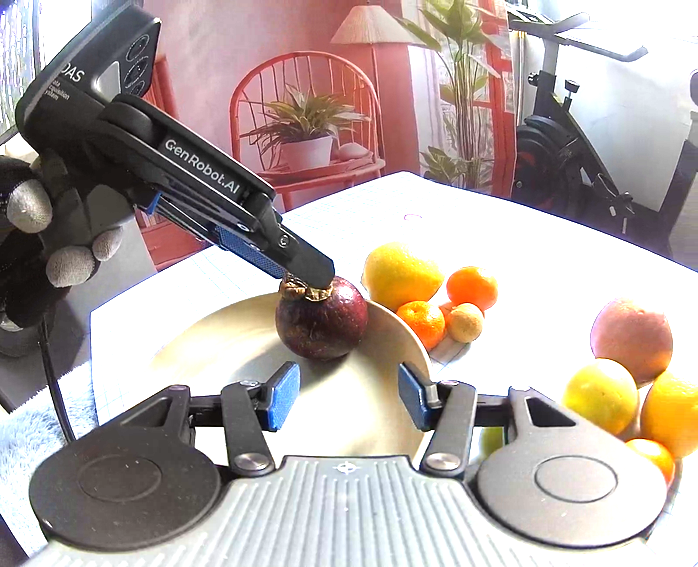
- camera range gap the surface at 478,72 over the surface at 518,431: 0.721 metres.
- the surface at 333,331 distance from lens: 0.193 metres.
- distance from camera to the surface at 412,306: 0.216 metres.
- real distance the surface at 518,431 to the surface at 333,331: 0.139 metres.
